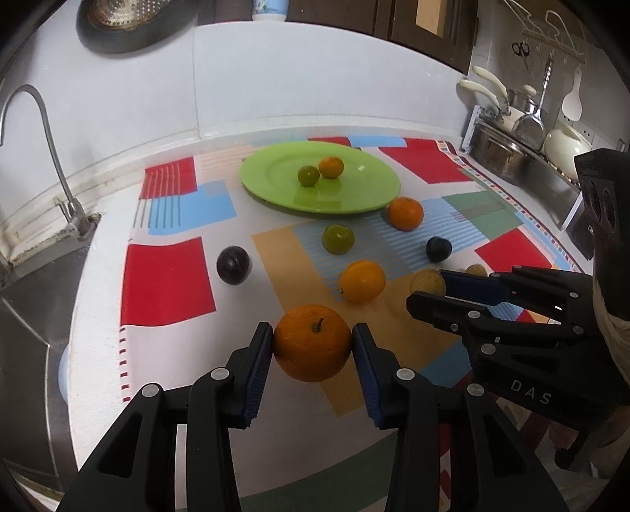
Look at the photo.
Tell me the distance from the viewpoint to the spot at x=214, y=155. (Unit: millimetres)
Around 337 mm.
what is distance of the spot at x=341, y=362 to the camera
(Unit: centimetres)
Around 10.6 cm.
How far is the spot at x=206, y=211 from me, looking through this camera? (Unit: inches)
Around 10.2 in.
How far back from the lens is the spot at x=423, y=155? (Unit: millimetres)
Around 452 mm.
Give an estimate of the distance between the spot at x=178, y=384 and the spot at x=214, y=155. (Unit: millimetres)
Around 338 mm.
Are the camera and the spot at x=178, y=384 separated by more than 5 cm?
Yes.
